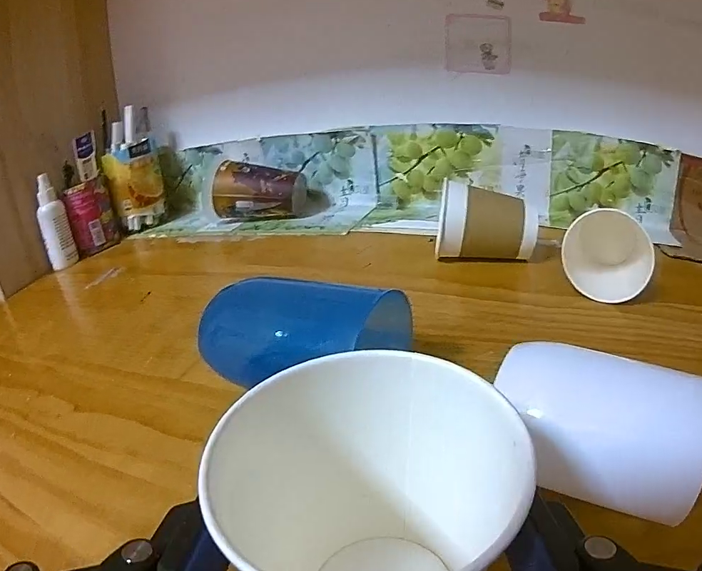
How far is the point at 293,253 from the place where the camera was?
0.43 m

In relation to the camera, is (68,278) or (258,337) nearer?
(258,337)

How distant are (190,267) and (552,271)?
1.136 feet

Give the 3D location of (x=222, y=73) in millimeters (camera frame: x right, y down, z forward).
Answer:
(-175, -294, 535)

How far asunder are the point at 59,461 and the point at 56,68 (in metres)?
0.57

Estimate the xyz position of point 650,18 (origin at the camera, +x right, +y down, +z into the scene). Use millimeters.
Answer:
(312, -306, 329)

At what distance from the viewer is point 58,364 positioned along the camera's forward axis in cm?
29.2

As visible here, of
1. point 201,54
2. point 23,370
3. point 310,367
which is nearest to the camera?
point 310,367

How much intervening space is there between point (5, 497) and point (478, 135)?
0.53 meters

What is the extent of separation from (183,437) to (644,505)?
215mm

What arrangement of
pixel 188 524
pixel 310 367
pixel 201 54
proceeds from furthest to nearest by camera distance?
pixel 201 54 → pixel 310 367 → pixel 188 524

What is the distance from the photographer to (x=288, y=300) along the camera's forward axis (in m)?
0.21

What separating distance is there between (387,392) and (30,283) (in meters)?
0.59

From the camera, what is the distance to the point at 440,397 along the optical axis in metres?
0.10

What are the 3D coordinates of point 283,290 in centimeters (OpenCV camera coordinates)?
(-3.4, 0.2, 21.9)

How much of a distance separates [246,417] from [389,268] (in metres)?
0.29

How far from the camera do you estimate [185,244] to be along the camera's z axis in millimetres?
502

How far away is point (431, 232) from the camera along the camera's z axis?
1.452 feet

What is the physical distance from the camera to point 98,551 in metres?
0.14

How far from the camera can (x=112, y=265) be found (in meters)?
0.48

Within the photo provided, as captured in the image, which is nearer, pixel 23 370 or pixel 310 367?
pixel 310 367

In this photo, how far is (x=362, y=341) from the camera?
0.610ft

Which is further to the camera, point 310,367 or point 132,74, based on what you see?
point 132,74
